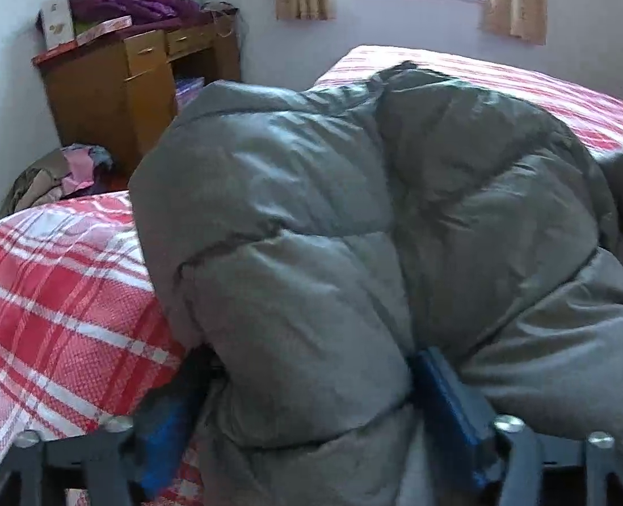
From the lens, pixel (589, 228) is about 12 centimeters away.
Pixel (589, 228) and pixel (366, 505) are 15 centimeters apart.
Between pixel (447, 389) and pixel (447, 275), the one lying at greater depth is pixel (447, 275).
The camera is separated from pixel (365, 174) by 14 centimeters.
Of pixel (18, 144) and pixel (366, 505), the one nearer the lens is pixel (366, 505).
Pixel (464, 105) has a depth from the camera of 15 centimeters.
